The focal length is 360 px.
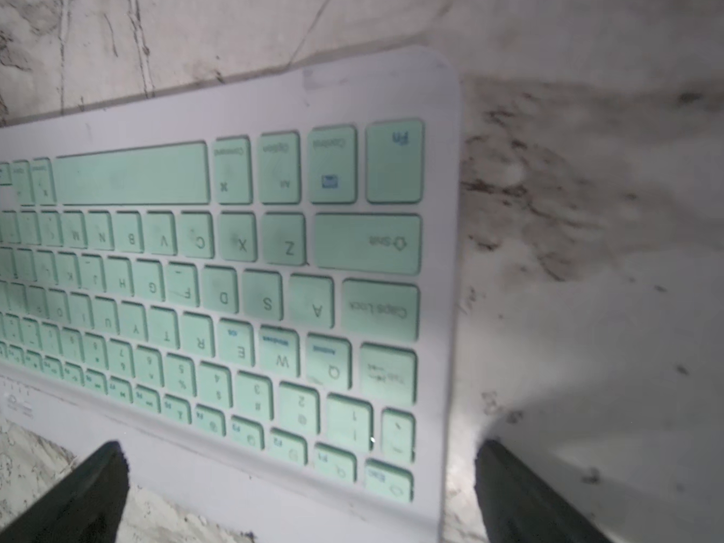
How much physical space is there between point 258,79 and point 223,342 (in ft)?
0.263

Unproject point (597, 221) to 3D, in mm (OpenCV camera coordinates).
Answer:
(49, -10, 85)

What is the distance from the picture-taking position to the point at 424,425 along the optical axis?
10.5cm

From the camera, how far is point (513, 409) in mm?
98

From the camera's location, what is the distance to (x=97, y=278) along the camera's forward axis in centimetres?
13.5

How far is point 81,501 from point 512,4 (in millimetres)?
136

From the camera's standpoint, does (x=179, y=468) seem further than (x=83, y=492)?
Yes

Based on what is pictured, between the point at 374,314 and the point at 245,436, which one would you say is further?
the point at 245,436

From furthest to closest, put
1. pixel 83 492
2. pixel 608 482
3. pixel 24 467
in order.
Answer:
pixel 24 467 > pixel 608 482 > pixel 83 492

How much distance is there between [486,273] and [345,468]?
0.071 meters

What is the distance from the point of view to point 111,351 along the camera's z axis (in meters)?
0.141

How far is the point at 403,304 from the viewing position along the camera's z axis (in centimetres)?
10.0

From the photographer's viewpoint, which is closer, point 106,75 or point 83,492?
point 83,492

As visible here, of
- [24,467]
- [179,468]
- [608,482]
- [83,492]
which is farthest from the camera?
[24,467]

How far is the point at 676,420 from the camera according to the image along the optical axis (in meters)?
0.088

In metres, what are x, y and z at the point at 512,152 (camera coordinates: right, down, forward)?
(0.033, -0.025, 0.087)

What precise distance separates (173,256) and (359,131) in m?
0.077

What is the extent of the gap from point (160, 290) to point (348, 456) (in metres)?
0.085

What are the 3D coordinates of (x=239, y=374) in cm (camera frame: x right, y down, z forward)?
(-4.3, 3.4, 12.1)

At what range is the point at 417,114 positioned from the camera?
9.1cm

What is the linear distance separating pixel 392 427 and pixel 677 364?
0.212ft

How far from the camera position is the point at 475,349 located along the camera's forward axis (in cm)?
9.8

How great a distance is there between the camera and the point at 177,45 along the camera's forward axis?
10.7 centimetres
